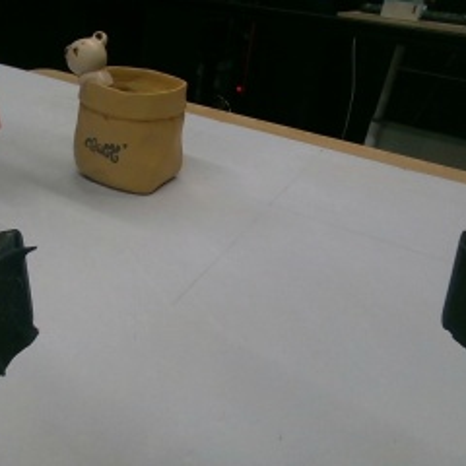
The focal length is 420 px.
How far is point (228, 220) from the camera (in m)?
0.297
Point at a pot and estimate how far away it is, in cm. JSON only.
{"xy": [131, 131], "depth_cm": 29.2}
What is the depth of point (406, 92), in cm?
154.2
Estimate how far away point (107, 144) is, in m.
0.301
